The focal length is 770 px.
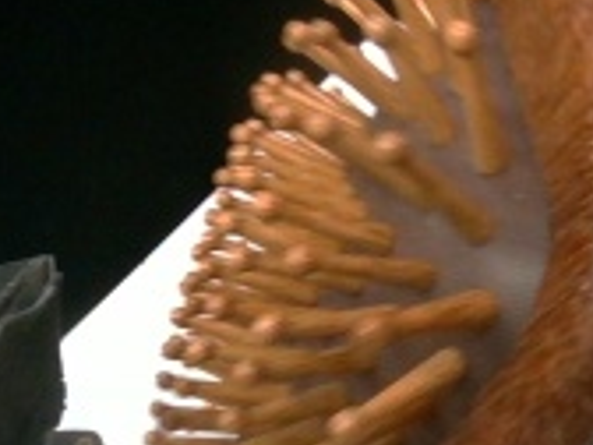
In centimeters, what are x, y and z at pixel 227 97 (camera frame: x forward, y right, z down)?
(137.1, -12.3, -22.1)

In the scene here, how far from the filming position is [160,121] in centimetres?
129.6

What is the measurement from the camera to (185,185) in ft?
4.49

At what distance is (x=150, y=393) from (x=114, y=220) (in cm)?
93.3

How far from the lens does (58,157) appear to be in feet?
3.91

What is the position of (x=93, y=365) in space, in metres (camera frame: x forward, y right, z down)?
(0.430, -0.116, 0.082)

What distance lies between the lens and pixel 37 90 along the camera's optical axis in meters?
1.14

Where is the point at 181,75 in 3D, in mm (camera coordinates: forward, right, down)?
(1298, -193, -245)

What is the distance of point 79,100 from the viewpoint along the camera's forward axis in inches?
46.91

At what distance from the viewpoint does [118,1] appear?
118.9 cm

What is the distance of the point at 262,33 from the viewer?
1.38 m

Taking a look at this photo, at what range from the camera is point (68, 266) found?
1.26 m

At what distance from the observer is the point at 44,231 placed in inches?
47.65
